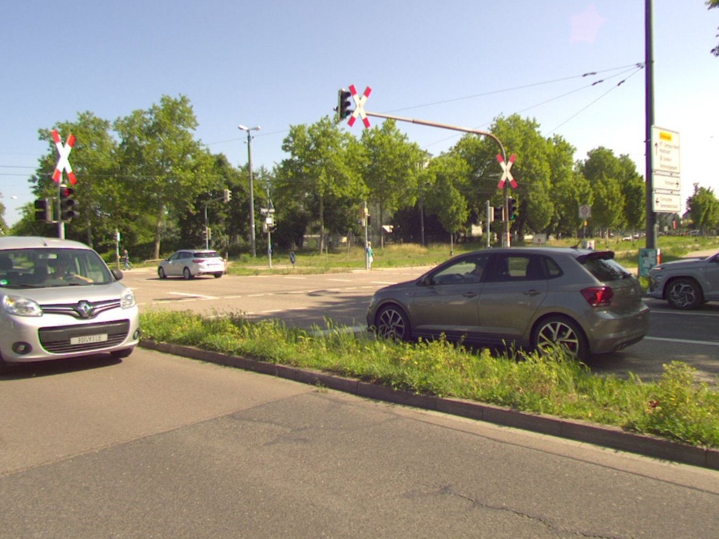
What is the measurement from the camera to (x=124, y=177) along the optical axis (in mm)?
50950

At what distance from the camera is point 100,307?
823cm

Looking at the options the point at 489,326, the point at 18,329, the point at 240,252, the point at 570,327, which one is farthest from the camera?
the point at 240,252

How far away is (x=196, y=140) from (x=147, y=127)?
197 inches

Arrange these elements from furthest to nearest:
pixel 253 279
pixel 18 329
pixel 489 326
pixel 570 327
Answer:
1. pixel 253 279
2. pixel 18 329
3. pixel 489 326
4. pixel 570 327

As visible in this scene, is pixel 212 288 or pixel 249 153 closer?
pixel 212 288

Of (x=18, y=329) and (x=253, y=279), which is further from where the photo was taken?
(x=253, y=279)

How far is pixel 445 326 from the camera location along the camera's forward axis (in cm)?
760

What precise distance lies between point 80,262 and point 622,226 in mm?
78385

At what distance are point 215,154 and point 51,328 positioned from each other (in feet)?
173

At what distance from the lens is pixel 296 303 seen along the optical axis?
14.8m

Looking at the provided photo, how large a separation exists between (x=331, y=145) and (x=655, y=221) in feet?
121

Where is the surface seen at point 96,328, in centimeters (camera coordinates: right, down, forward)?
(-381, 82, 817)

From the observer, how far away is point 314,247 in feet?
210

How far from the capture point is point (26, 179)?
1987 inches

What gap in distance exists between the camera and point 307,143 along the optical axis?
2051 inches

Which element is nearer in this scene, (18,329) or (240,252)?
(18,329)

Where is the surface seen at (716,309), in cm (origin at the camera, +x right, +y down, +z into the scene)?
(748, 81, 1143)

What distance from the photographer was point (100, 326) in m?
8.20

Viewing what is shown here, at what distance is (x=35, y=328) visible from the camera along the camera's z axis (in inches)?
305

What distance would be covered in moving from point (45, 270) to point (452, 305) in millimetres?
7007

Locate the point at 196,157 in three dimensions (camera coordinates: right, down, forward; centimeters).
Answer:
(-1437, -967, 4886)

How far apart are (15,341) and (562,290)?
709cm
